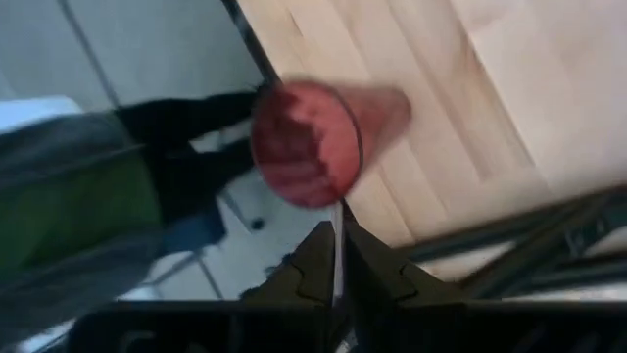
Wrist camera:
Q: How far away from the viewer does pixel x=446, y=73 sit, in metres?
A: 0.295
Q: distance camera pixel x=148, y=23
(in metres)
A: 1.792
Q: Distance of pixel x=198, y=33 from the lens, in metres?
A: 1.614
Q: Would you say pixel x=105, y=80 or pixel x=600, y=264 is farther from the camera?
A: pixel x=105, y=80
